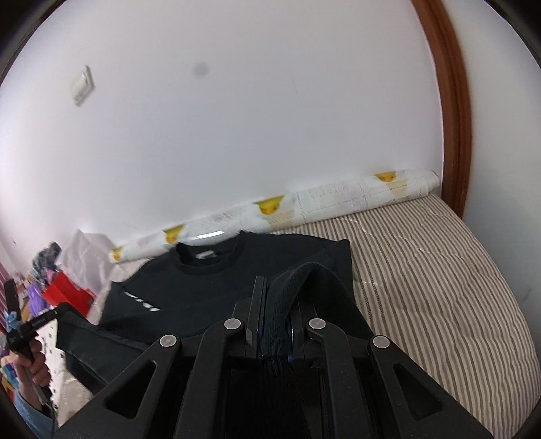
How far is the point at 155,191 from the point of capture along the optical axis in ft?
1.387

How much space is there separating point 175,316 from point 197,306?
0.138 feet

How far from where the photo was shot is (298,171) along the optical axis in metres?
0.387

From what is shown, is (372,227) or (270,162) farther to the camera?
(270,162)

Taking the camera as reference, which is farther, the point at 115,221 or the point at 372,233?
the point at 115,221

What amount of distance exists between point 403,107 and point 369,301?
0.355 m

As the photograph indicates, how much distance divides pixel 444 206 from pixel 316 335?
1.260 ft

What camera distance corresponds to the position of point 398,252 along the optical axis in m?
0.263

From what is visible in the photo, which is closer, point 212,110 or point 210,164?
point 212,110

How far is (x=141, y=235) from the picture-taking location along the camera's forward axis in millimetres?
494

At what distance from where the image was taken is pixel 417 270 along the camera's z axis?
0.227 metres

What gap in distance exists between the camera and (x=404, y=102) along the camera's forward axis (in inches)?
11.37

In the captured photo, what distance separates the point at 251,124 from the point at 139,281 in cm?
39.5

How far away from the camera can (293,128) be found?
34.3cm

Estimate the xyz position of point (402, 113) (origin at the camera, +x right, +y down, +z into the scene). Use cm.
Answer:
(24.7, -22.3, 30.2)

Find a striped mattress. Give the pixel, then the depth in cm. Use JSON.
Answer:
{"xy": [423, 263], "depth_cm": 23.1}

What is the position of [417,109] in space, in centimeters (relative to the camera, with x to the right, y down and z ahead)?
(28.3, -23.8, 29.1)

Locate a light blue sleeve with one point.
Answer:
[32,417]

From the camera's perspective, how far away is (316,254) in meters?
0.301
